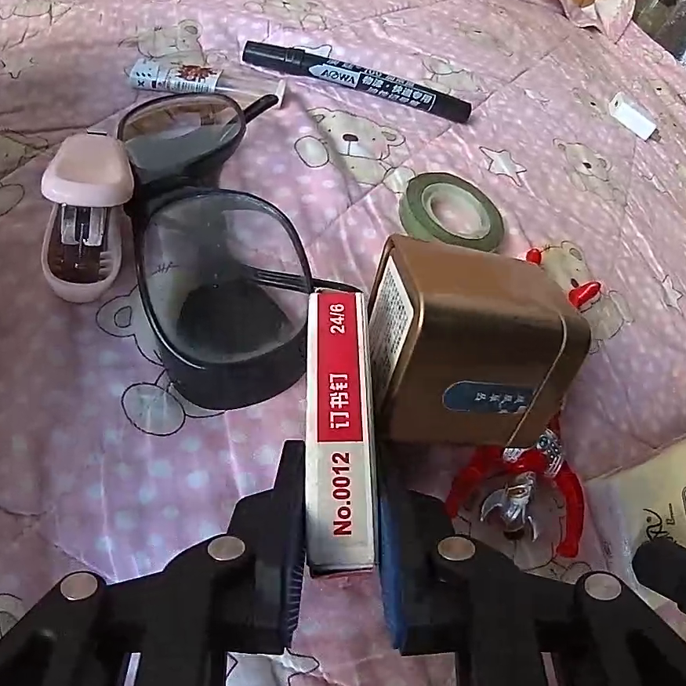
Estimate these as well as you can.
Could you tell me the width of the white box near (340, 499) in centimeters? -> 1.4 cm
